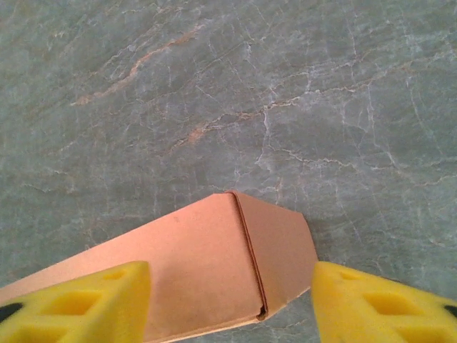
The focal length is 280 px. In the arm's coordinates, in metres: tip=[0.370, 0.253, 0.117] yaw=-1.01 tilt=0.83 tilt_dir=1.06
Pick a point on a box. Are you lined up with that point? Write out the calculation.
Box: pixel (230, 256)
Spot straight below the gripper: (232, 274)
Offset right in the image ≈ 0.002 m
Offset up in the image ≈ 0.006 m
Image right, in the arm's axes = (cos(yaw), sin(yaw)) = (cos(-1.01), sin(-1.01)) = (0.532, -0.847)
Image up, in the arm's axes = (-sin(yaw), cos(yaw)) = (0.847, 0.532)
Move = offset right × image right + offset up × image up = 0.002 × (0.532, -0.847) + 0.006 × (0.847, 0.532) = (0.006, 0.001) m
Target = tip + move = (0.370, 0.253) + (0.006, 0.001) = (0.376, 0.254) m
Length of the move = √(0.006² + 0.001²) = 0.006 m
Lined up (within 0.02 m)? 0.006 < 0.02, so yes
